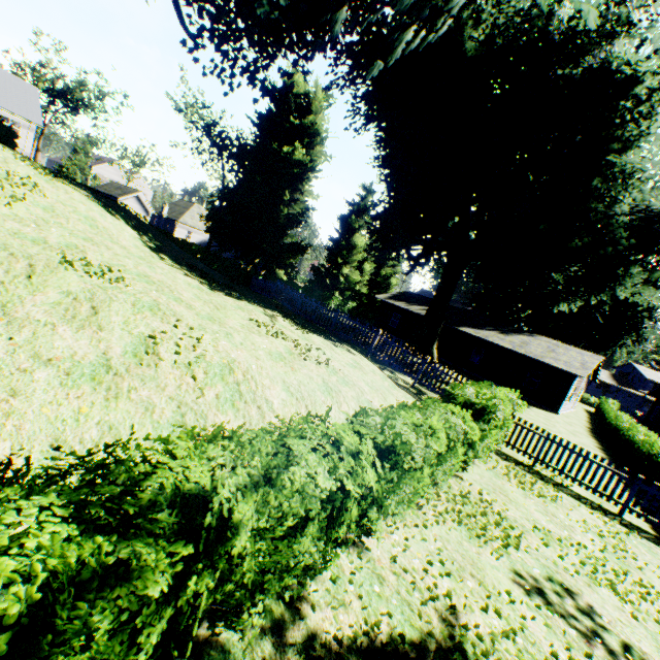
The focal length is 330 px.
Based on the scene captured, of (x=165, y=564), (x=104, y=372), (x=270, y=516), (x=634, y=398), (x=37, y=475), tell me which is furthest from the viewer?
(x=634, y=398)

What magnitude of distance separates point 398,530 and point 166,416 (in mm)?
4299

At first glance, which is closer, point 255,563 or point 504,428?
point 255,563

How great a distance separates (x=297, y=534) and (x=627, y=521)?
12.1 m

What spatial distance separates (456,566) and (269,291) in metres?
20.3

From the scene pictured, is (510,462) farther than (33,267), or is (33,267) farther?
(510,462)

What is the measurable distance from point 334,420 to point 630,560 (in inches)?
300

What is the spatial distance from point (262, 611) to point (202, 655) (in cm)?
71

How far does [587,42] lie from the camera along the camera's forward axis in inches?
670

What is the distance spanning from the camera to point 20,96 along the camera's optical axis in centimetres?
3788

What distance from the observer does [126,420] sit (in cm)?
480

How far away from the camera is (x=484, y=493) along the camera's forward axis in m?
8.20

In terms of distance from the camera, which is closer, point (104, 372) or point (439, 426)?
point (104, 372)

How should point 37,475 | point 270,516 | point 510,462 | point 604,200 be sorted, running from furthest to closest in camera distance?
point 604,200 → point 510,462 → point 270,516 → point 37,475

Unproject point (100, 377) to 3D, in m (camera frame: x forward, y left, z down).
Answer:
(4.93, 3.43, 0.72)

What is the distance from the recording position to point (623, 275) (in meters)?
22.3

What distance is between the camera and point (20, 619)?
5.39 ft

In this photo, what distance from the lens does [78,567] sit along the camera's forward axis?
172 cm

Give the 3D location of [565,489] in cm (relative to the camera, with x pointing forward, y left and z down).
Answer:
(1067, -762, 515)

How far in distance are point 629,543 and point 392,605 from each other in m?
8.44

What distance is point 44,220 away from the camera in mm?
8414

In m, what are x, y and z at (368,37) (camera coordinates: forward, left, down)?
(18.75, -2.20, -16.61)

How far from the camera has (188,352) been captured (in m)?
6.27
